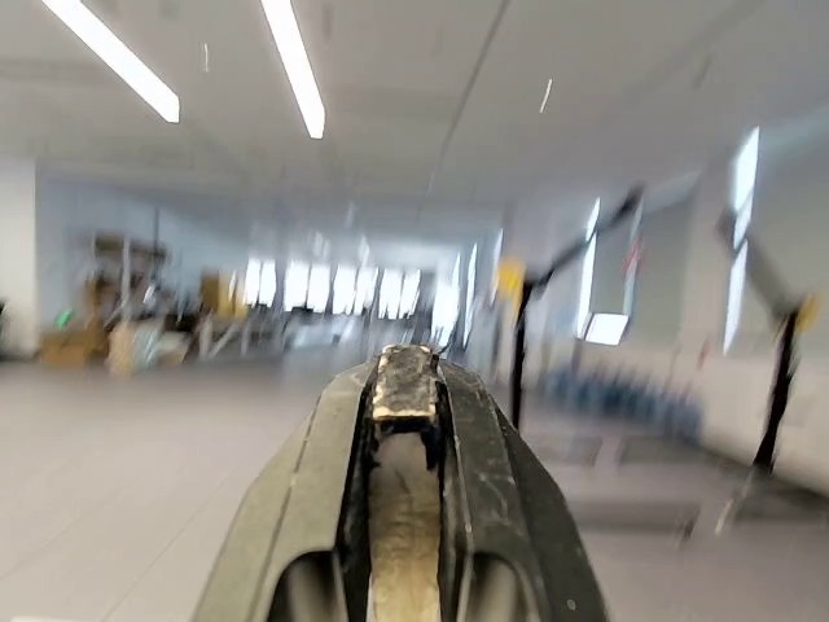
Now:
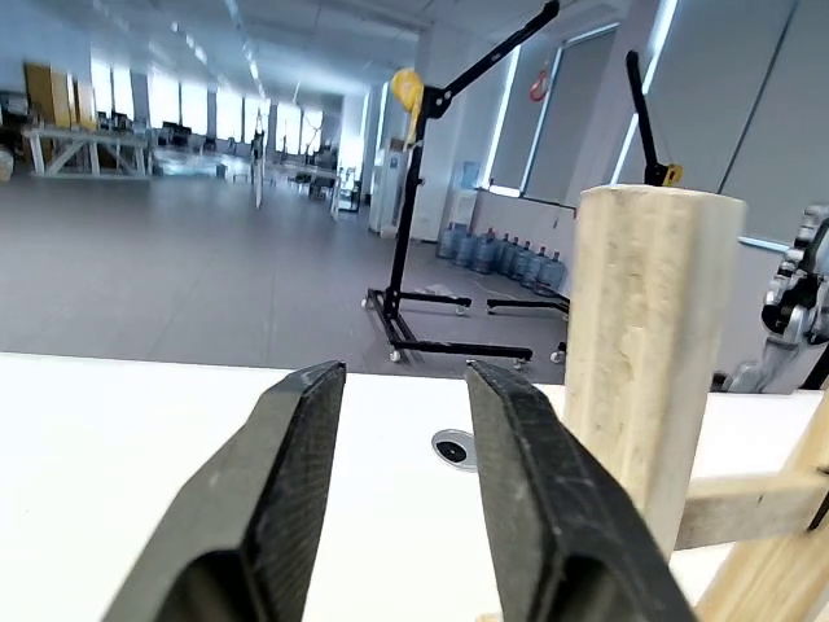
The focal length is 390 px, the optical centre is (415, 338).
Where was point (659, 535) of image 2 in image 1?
out of view
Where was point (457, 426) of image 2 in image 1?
out of view
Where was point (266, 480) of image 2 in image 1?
on the gripper
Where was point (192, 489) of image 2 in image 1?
on the gripper
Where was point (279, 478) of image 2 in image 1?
on the gripper
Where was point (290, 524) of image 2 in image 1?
on the gripper
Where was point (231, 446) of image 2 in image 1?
on the gripper
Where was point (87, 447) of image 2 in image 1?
out of view
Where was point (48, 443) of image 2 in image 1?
out of view
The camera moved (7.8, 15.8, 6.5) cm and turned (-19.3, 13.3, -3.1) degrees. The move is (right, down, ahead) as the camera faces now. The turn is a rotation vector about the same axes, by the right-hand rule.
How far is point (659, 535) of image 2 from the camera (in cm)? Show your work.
Match in image 1: out of view, so can't triangulate
Depth by eye ≈ 11.9 cm
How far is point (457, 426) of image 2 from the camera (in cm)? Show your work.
Match in image 1: out of view, so can't triangulate
Depth by eye ≈ 38.0 cm
